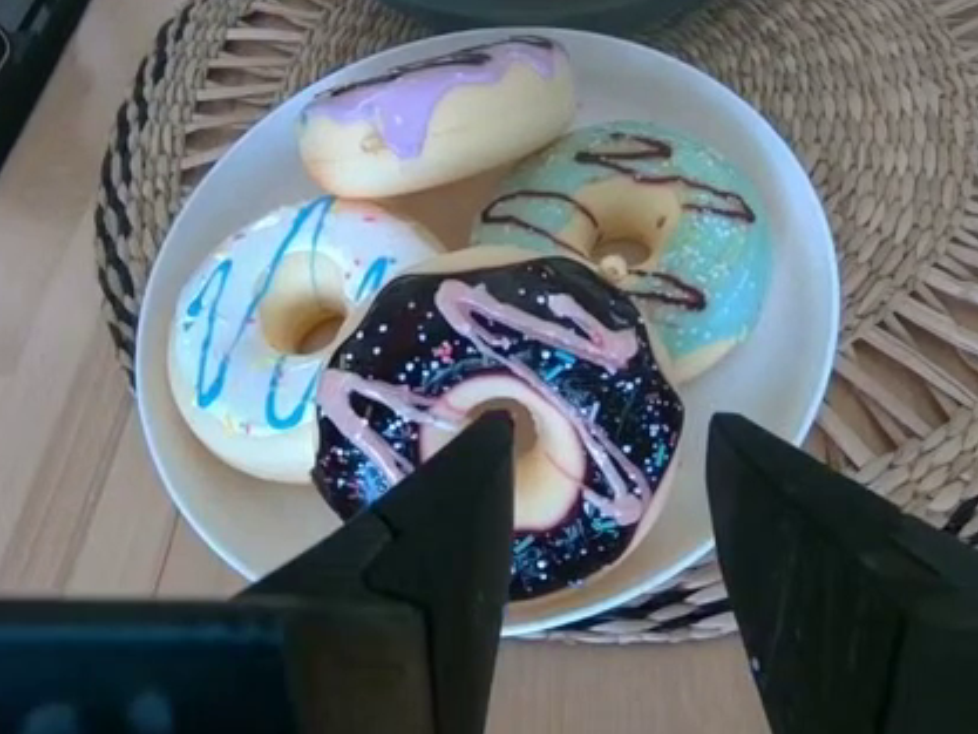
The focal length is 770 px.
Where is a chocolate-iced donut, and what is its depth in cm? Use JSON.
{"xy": [491, 327], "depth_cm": 15.1}
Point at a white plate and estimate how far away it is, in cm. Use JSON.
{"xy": [256, 519], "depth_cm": 18.3}
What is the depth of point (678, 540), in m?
0.174
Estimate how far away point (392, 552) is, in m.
0.067
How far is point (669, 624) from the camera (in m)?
0.179
